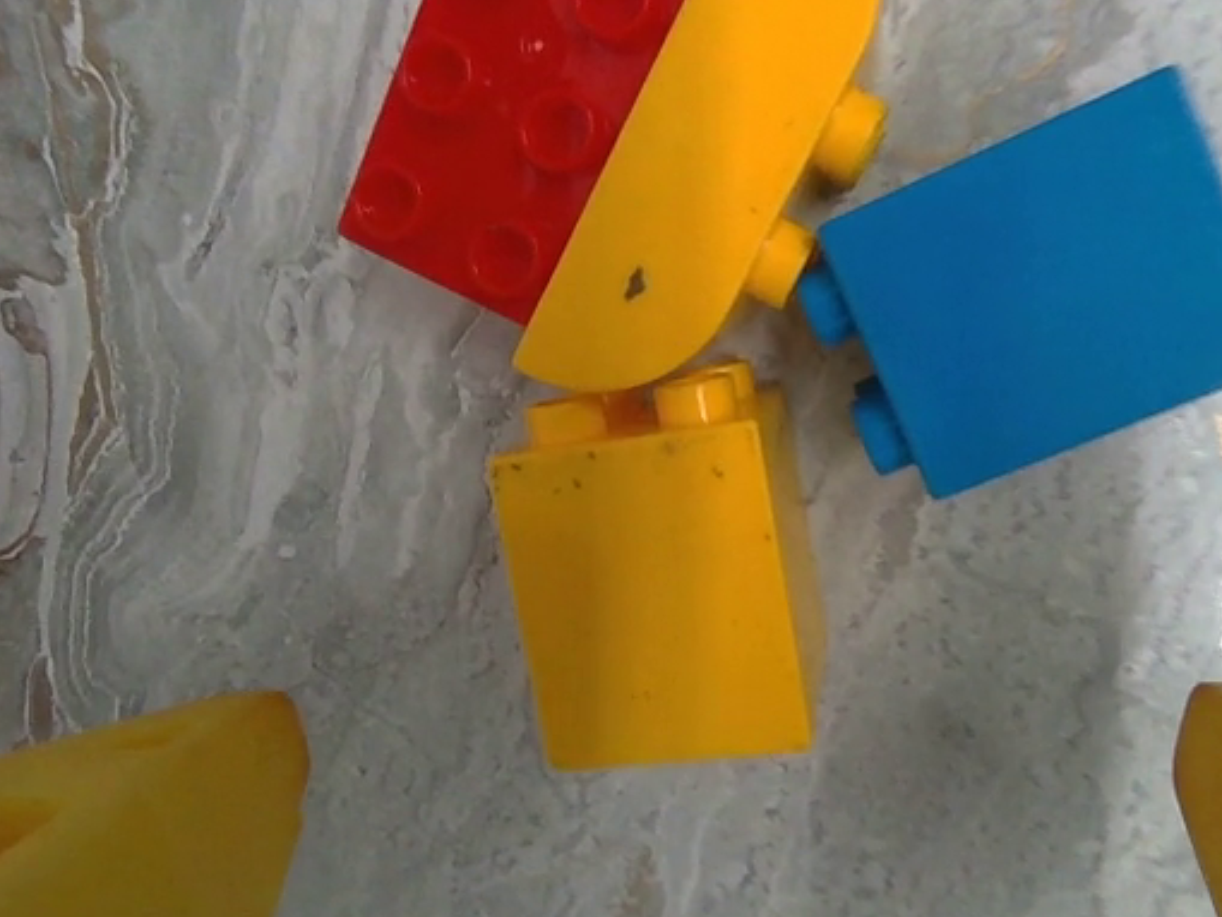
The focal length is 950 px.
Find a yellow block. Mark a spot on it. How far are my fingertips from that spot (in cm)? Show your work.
Where the fingertips would meet: pixel (735, 744), depth: about 9.3 cm
Yellow block: pixel (656, 594), depth: about 10.5 cm
Forward = object depth - fingertip depth = 10.5 - 9.3 = 1.2 cm
Right of the fingertips: about -0.9 cm
Down from the fingertips: about -1.2 cm
Distance = sqrt(forward^2 + right^2 + down^2) = sqrt(1.2^2 + (-0.9)^2 + (-1.2)^2) = 1.9 cm
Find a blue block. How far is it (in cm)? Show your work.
Position in the image: (1062, 284)
Opposite edges: (976, 155), (1095, 439)
Size in pixels = sqrt((1095 - 976)^2 + (439 - 155)^2) = 308 px
Real size: about 3.1 cm
Depth = focal length * real size / size in pixels = 950 * 3.1 / 308 = 9.6 cm
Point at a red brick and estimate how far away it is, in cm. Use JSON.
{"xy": [531, 54], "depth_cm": 11.0}
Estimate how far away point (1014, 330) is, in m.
0.096
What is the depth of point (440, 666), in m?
0.146
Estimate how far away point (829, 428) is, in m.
0.131
